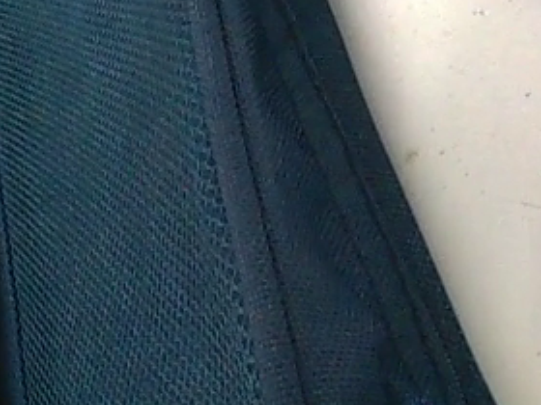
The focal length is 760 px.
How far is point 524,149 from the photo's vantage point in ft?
0.339

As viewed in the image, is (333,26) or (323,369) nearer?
(323,369)

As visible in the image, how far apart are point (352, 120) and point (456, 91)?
16 millimetres

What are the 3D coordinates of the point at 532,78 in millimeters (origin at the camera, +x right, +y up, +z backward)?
(36, 17, -104)

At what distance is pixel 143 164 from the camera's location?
0.401ft

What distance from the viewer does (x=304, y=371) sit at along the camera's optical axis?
9.2 cm

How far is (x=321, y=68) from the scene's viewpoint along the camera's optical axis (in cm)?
11.8

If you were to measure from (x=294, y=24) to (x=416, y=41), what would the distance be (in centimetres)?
1.9

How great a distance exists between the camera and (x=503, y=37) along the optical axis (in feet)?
0.352

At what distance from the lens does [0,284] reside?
154mm

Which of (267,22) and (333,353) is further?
(267,22)

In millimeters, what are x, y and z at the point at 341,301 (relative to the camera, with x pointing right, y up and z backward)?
(10, -13, -101)

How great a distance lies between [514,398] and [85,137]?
3.29 inches

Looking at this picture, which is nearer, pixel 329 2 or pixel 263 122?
pixel 263 122

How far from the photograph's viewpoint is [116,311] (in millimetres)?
125

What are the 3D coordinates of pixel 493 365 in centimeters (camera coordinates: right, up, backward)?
(3.1, -2.3, -10.4)

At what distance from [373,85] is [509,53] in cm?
2.3

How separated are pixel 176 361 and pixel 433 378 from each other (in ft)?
0.124

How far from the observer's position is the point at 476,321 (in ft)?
0.349

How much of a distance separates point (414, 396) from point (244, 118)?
4.5 cm

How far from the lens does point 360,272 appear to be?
0.105 meters
